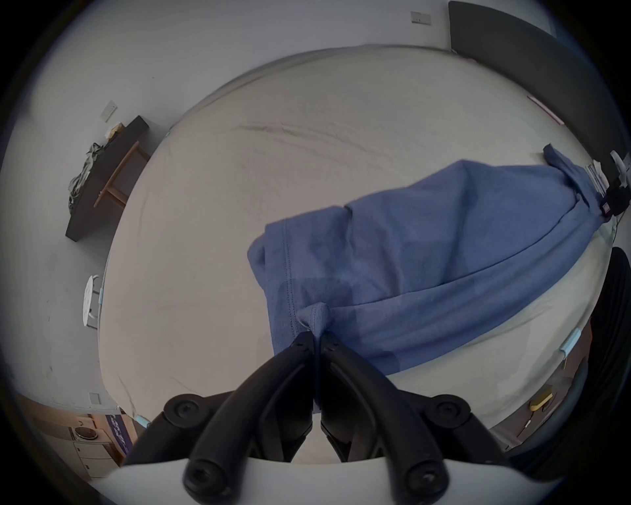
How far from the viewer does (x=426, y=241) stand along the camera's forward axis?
0.130m

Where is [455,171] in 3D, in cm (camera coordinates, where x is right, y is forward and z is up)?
(14.4, 14.6, 8.5)

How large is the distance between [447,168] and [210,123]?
627 millimetres

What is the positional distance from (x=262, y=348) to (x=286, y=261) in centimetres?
8.0

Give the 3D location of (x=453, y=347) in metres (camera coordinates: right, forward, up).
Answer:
(0.104, 0.105, -0.071)

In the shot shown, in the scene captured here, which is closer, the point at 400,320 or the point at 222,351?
the point at 400,320

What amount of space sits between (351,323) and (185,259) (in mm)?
221

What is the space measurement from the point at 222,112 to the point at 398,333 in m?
0.715

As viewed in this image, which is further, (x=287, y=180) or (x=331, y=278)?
(x=287, y=180)

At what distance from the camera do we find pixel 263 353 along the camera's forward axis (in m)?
0.143

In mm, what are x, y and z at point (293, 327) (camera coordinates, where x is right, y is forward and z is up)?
(-16, 125, -52)

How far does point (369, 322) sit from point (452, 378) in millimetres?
88

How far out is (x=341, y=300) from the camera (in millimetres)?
129

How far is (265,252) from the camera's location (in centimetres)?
14.7

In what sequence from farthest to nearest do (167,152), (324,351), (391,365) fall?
(167,152) → (391,365) → (324,351)

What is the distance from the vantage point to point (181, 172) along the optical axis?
32.9cm

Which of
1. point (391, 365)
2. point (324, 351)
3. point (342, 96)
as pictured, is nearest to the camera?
point (324, 351)

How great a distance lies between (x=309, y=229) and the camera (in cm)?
14.7

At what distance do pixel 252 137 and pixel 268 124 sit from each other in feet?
0.144

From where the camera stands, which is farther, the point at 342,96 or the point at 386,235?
the point at 342,96

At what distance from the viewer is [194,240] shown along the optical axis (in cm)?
22.1

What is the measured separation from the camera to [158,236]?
256 mm

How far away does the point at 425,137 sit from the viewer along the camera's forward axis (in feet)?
0.635
